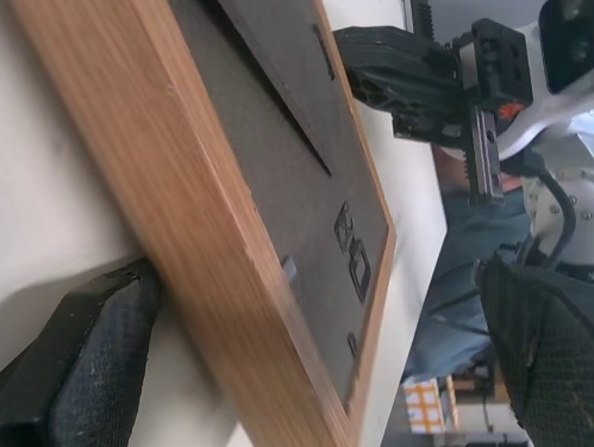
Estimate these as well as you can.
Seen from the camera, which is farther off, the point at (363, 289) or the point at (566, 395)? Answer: the point at (363, 289)
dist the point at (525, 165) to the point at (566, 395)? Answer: 18.7 centimeters
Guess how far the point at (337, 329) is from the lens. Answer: 11.7 centimeters
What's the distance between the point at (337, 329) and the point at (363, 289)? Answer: 3.8 centimeters
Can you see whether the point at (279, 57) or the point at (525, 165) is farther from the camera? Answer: the point at (525, 165)
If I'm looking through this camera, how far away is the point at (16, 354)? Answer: 7.3 centimeters
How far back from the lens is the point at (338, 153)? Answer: 15.8 centimeters
